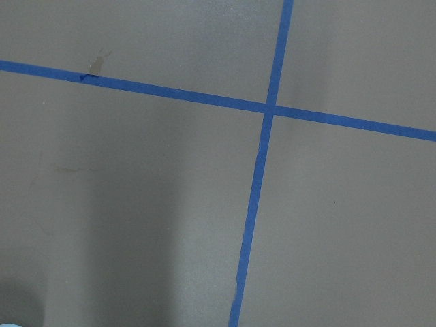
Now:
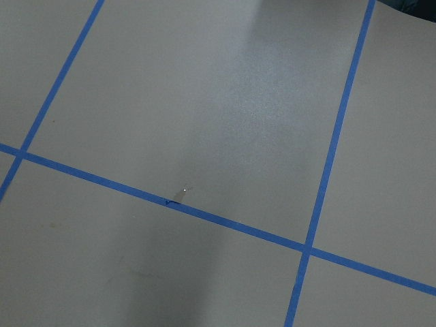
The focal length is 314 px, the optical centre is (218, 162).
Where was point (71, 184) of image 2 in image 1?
out of view
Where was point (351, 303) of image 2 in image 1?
[328, 163]
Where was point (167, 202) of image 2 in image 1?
[81, 77]
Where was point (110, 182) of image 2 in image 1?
[1, 63]
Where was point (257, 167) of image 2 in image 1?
[194, 10]
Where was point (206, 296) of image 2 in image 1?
[153, 182]
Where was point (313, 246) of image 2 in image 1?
[277, 104]
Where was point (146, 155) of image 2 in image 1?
[40, 18]
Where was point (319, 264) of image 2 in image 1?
[286, 123]
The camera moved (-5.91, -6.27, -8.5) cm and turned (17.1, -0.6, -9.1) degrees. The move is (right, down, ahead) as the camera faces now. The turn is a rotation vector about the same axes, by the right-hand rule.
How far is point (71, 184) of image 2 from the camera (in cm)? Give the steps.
Same point in image 1: out of view, so can't triangulate
Estimated depth: about 42.0 cm
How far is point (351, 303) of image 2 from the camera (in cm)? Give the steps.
Same point in image 1: (328, 163)
Lens distortion: small
Corrected for the turn = (328, 163) rotated by (-17.1, 0.6, 9.1) degrees = (329, 279)
Disparity in y = 279 - 303 = -24 px
Pixels from centre = 279 - 162 = 117 px
Depth = (focal length * move down - pixels from centre * move ahead) / disparity = (314 * (-6.27) - 117 * (-8.5)) / (-24) = (-1968.78 - (-994.5)) / (-24) = -974.28 / (-24) = 40.6 cm
